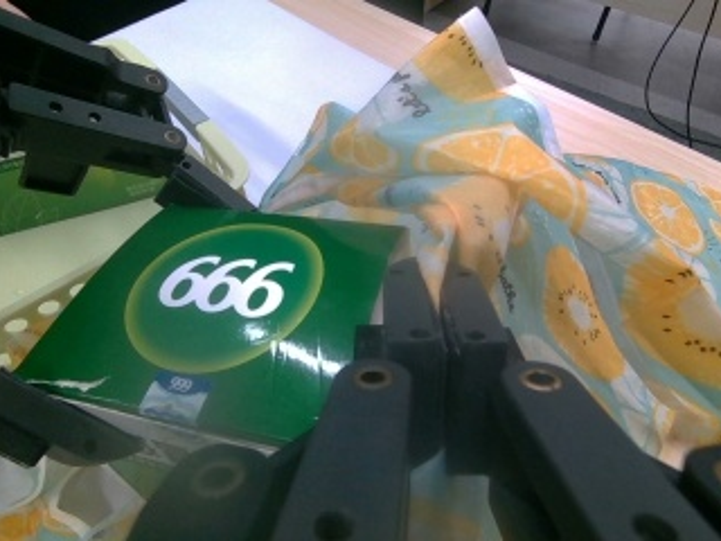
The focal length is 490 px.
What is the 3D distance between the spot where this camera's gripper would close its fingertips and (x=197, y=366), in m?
0.054

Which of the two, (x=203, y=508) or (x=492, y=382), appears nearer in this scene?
(x=203, y=508)

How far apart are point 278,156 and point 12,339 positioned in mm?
226

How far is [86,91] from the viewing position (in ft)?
0.524

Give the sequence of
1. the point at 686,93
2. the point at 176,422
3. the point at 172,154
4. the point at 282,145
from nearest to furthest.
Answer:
the point at 176,422, the point at 172,154, the point at 282,145, the point at 686,93

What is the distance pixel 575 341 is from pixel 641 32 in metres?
1.905

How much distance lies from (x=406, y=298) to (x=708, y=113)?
1644 millimetres

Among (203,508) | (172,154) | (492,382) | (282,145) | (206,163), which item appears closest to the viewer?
(203,508)

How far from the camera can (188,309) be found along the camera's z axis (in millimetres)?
128

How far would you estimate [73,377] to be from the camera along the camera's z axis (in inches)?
4.72

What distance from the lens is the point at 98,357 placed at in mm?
122

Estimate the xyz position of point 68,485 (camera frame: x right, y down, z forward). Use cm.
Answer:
(-13.9, 10.3, 23.8)

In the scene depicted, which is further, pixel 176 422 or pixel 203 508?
pixel 176 422

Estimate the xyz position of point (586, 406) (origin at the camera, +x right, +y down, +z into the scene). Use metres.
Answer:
(0.030, 0.018, 0.063)

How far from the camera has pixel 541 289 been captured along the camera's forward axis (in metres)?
0.158

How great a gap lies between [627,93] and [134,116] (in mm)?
1629

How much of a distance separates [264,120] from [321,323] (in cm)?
36.1

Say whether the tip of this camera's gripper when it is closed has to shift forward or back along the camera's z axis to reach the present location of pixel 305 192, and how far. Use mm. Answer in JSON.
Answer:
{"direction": "forward", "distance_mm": 79}

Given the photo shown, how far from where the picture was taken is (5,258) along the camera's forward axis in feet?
1.137

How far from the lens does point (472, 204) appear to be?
0.136 meters

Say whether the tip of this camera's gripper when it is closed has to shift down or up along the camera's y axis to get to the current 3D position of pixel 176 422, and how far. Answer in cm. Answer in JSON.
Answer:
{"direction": "down", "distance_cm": 2.5}

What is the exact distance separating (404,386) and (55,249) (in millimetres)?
357

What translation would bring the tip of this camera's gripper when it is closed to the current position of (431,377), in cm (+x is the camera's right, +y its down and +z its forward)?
(-0.2, 0.9, -3.2)

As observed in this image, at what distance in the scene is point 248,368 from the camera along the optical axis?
115 millimetres

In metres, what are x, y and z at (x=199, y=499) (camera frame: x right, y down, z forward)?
(-0.017, 0.025, 0.054)

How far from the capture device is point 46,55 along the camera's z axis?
0.148m

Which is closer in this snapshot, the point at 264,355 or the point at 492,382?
the point at 492,382
